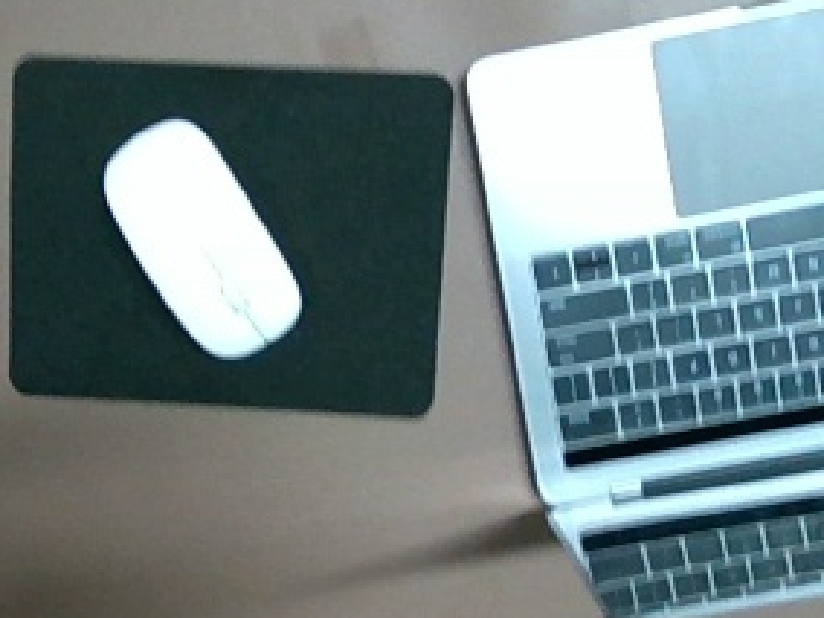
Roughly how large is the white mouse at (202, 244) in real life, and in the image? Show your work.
True size ≈ 11.4 cm
Edges: (135, 133), (264, 347)
Size in pixels = √((264 - 135)² + (347 - 133)²) = 250 px
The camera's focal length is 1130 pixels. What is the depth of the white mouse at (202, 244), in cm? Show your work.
Depth = focal length · true size / size in pixels = 1130 · 11.4 / 250 = 51.5 cm
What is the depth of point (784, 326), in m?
0.521
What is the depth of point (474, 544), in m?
0.548
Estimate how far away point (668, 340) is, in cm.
52.4
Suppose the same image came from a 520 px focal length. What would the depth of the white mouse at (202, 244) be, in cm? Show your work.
Depth = focal length · true size / size in pixels = 520 · 11.4 / 250 = 23.7 cm
